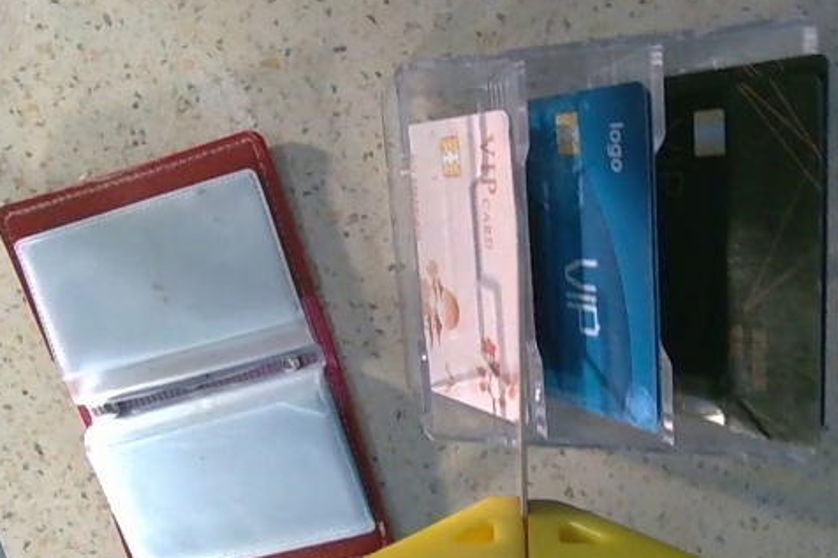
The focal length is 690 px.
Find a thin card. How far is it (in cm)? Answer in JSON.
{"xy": [592, 217], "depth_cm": 17.8}
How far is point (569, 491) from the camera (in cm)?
24.0
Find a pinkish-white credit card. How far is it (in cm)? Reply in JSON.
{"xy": [458, 155], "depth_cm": 18.7}
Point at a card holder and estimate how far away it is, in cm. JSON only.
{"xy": [166, 275], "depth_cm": 23.4}
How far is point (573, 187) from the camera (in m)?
0.182
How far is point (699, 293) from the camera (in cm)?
17.5
